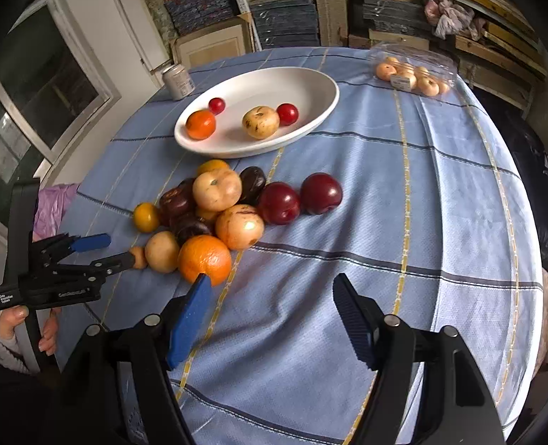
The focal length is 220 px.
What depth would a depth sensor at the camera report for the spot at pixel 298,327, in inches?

~6.3 inches

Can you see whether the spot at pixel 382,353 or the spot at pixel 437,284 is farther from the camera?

the spot at pixel 437,284

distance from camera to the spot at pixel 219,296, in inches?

~7.4 inches

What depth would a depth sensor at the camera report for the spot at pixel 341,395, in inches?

~4.9 inches

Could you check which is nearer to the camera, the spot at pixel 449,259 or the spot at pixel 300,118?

the spot at pixel 449,259

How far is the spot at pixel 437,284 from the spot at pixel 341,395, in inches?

~4.9 inches

